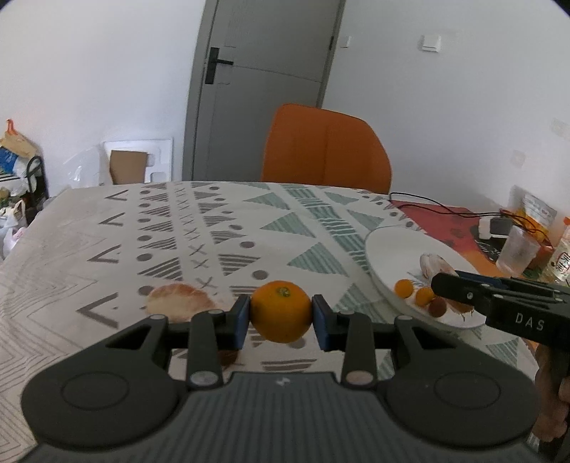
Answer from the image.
nearer of the spot at (243, 258) and the spot at (202, 70):
spot at (243, 258)
nearer of the spot at (183, 352) and the spot at (245, 150):
spot at (183, 352)
nearer of the spot at (253, 148) and the spot at (191, 24):
spot at (191, 24)
dist the spot at (243, 258) to the spot at (191, 24) (m):
1.55
camera-to-spot at (295, 57) distance (m):
1.42
estimated 3D distance, the spot at (295, 57) to the spot at (253, 148) (m):
0.68
